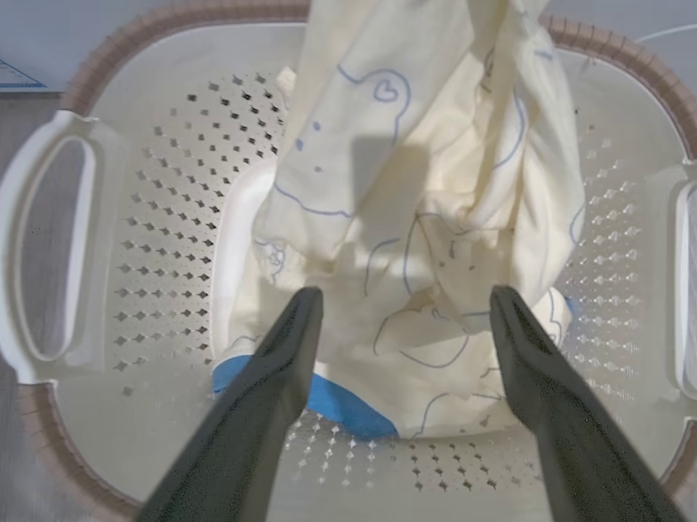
1. Is it more than 0.55 meters from the camera to the spot at x=436, y=418?
No
2. From where the camera stands, is the spot at x=75, y=428 or the spot at x=188, y=200 closer?
The spot at x=75, y=428
3. Which one is more in the foreground, the spot at x=602, y=231 or the spot at x=4, y=110?
The spot at x=602, y=231
4. How far away does the spot at x=93, y=294 sit from the point where this was shot? Report lengths in m.
0.238 meters
5. Does the spot at x=331, y=387 lie beyond 0.2 meters of the camera?
Yes
6. How far is the spot at x=75, y=428 from the spot at x=4, y=110? Report lengths in m.
0.323 meters
